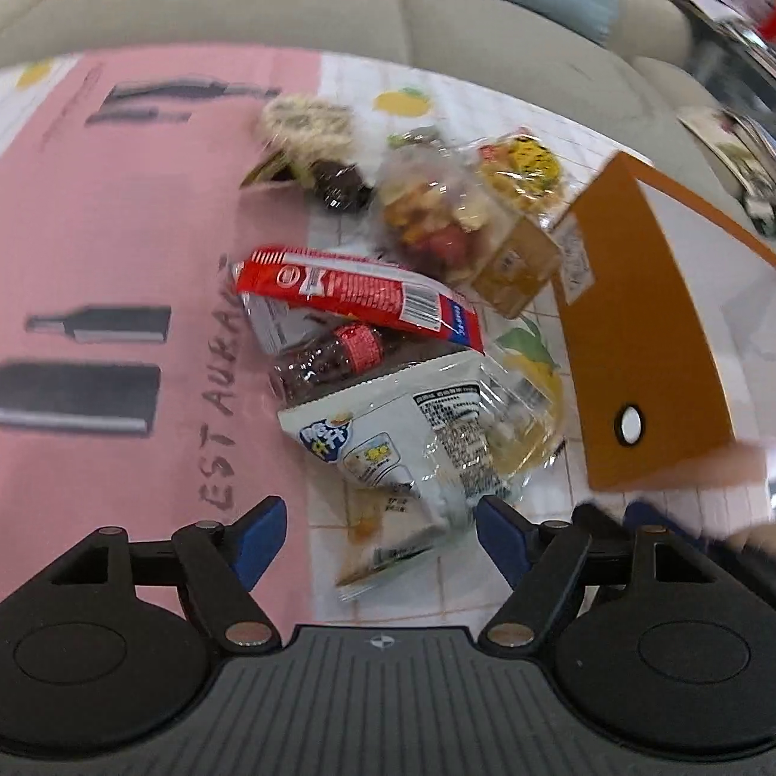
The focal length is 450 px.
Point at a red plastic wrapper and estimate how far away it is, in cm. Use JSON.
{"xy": [364, 289], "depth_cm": 22.9}
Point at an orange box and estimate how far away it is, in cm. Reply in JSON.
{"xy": [702, 373], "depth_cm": 18.6}
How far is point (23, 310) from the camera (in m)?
0.204
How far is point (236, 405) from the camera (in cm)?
22.4
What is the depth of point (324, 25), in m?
0.418
